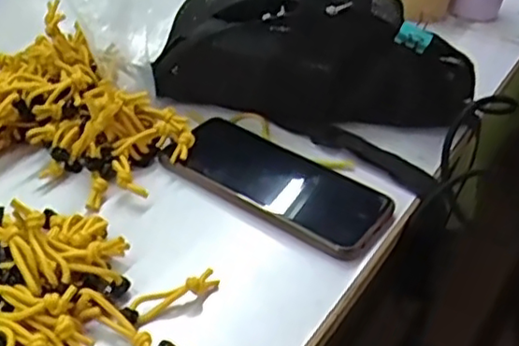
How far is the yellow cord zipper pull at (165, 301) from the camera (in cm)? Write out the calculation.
Opposite edges: (126, 317), (213, 276)
Actual size across the view ≈ 5.5 cm
Size in pixels = sqrt((213 - 126)^2 + (317 - 276)^2) = 96 px
Focal length ≈ 640 px
Depth = focal length * actual size / size in pixels = 640 * 5.5 / 96 = 36.7 cm
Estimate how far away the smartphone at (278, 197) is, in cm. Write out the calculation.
Opposite edges: (192, 132), (385, 228)
Actual size across the view ≈ 15.5 cm
Size in pixels = sqrt((385 - 192)^2 + (228 - 132)^2) = 216 px
Depth = focal length * actual size / size in pixels = 640 * 15.5 / 216 = 45.9 cm
